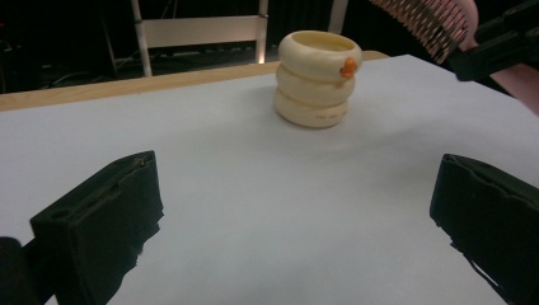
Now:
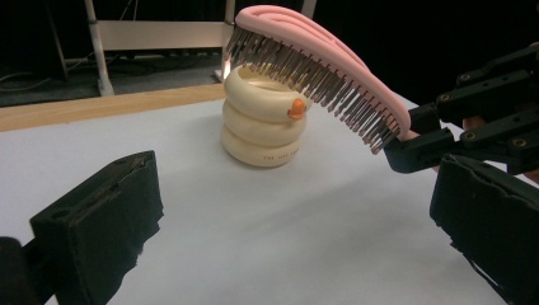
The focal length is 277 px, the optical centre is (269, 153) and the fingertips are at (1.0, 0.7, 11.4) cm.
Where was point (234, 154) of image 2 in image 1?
[287, 116]
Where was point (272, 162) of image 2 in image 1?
[324, 121]
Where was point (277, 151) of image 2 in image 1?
[329, 111]
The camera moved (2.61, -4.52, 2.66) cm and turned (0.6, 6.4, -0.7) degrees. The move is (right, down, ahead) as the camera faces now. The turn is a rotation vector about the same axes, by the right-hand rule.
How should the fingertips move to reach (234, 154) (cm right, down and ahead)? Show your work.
In image 1: (287, 116)
Lens distortion: small
Without the rotation = (287, 116) rotated by (-0.6, -6.4, 0.7) degrees = (256, 119)
Parallax in y = 119 − 154 = -35 px
Pixels from centre = 119 − 153 = -34 px
Depth = (focal length × move down − pixels from centre × move ahead) / parallax = (277 × (-4.52) − (-34) × 2.66) / (-35) = (-1252.04 − (-90.44)) / (-35) = -1161.6 / (-35) = 33.2 cm
Right of the camera = (x − centre x) × depth / focal length = (234 − 269) × 33.2 / 277 = -4.2 cm
Down from the camera = (y − centre y) × depth / focal length = (154 − 153) × 33.2 / 277 = 0.1 cm
Offset = (right, down, depth) − fingertips = (-4.2, 0.1, 33.2) − (1.0, 0.7, 11.4) = (-5.2, -0.6, 21.8) cm
Between the fingers? no
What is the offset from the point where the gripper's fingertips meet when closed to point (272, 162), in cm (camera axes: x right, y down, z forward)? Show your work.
In image 1: (324, 121)
Lens distortion: small
Without the rotation = (324, 121) rotated by (-0.6, -6.4, 0.7) degrees = (293, 125)
Parallax in y = 125 − 162 = -37 px
Pixels from centre = 125 − 153 = -28 px
Depth = (focal length × move down − pixels from centre × move ahead) / parallax = (277 × (-4.52) − (-28) × 2.66) / (-37) = (-1252.04 − (-74.48)) / (-37) = -1177.56 / (-37) = 31.8 cm
Right of the camera = (x − centre x) × depth / focal length = (272 − 269) × 31.8 / 277 = 0.3 cm
Down from the camera = (y − centre y) × depth / focal length = (162 − 153) × 31.8 / 277 = 1.0 cm
Offset = (right, down, depth) − fingertips = (0.3, 1.0, 31.8) − (1.0, 0.7, 11.4) = (-0.7, 0.3, 20.4) cm
Between the fingers? no
